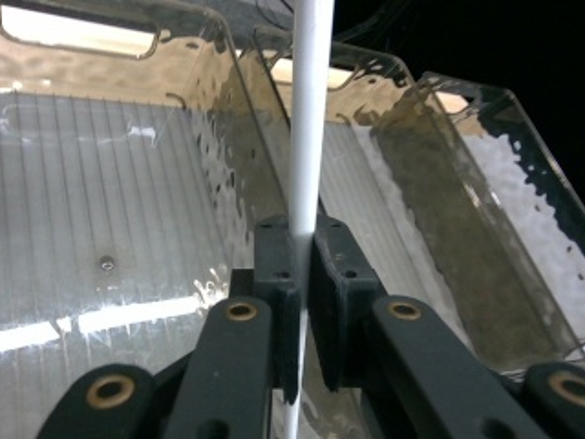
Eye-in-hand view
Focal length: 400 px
- farther from lens, the white stick at (308, 117) or the surface at (22, 396): the surface at (22, 396)
- estimated depth of the surface at (399, 266): 34.0 centimeters
- distant one of the surface at (421, 143), the surface at (368, 368): the surface at (421, 143)
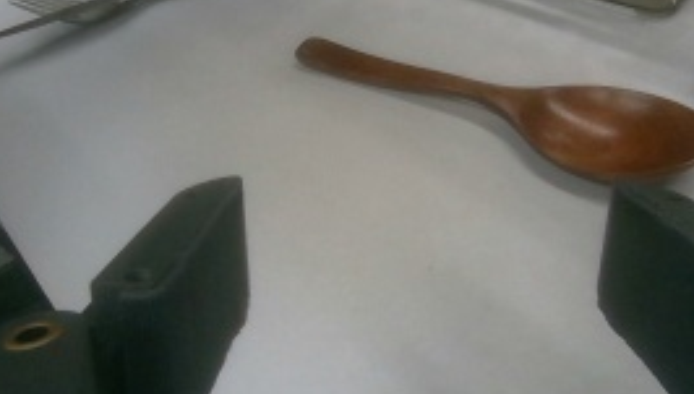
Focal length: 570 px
- farther from lens, the metal fork at (95, 11) or the wooden spoon at (525, 108): the metal fork
- estimated depth of the surface at (9, 293): 37.1 centimeters
- distant one of the surface at (71, 277), the surface at (444, 223): the surface at (71, 277)
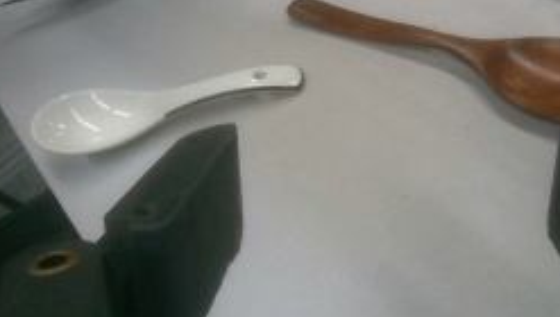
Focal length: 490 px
- farther from lens, the white ceramic spoon at (143, 107) or the surface at (508, 202): the white ceramic spoon at (143, 107)
- estimated depth of the wooden spoon at (506, 60): 19.1 centimeters
- distant one of the surface at (12, 189), the surface at (139, 62): the surface at (12, 189)
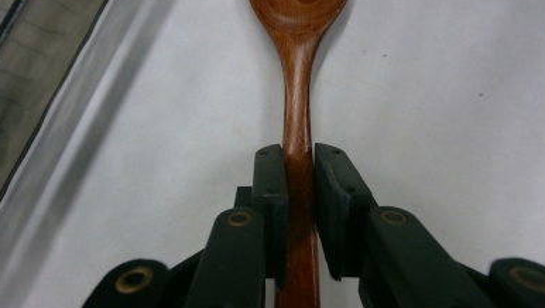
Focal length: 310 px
- farther from lens, the surface at (373, 259) or the surface at (57, 182): the surface at (57, 182)
- estimated depth of the handle at (298, 191): 9.1 centimeters
- distant one of the surface at (180, 20), the surface at (290, 298): the surface at (180, 20)
